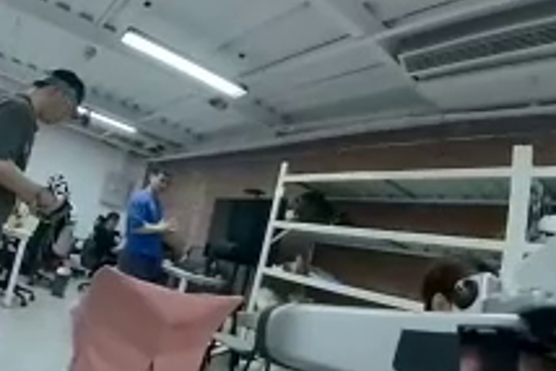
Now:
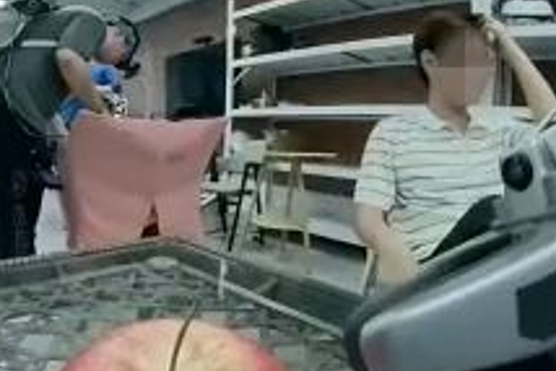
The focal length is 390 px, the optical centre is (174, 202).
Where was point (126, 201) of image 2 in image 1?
[128, 351]
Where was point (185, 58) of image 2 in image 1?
[235, 203]
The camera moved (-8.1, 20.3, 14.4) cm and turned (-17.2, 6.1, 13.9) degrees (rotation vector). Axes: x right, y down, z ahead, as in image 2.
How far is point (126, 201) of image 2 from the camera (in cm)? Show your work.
Same point in image 1: (128, 351)
Lens distortion: too large to triangulate
Depth by eye: about 151.2 cm
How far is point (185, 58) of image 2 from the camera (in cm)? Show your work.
Same point in image 1: (235, 203)
Lens distortion: too large to triangulate
Depth by eye: about 433.1 cm
